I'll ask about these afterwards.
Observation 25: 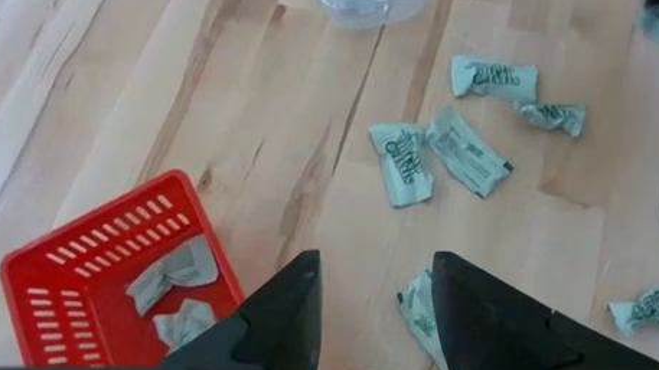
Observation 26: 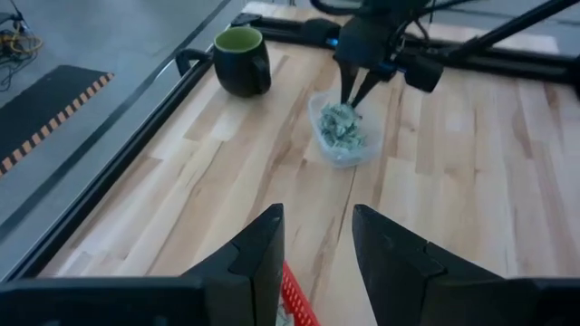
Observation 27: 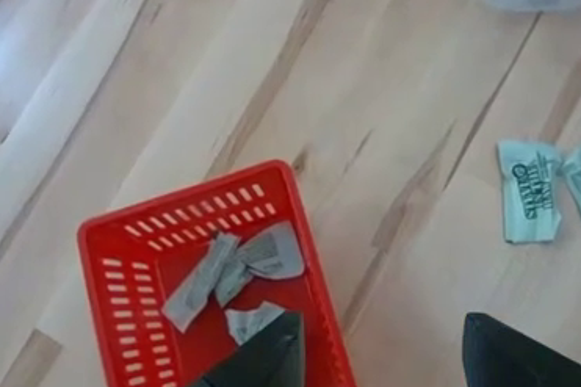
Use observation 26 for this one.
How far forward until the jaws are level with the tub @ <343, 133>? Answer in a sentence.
The tub @ <343, 133> is 38.4 centimeters ahead.
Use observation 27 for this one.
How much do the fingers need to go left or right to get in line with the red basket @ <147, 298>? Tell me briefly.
Estimate: 11.9 centimeters left.
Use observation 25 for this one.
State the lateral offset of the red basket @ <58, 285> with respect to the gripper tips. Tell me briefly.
Probably 17.8 centimeters left.
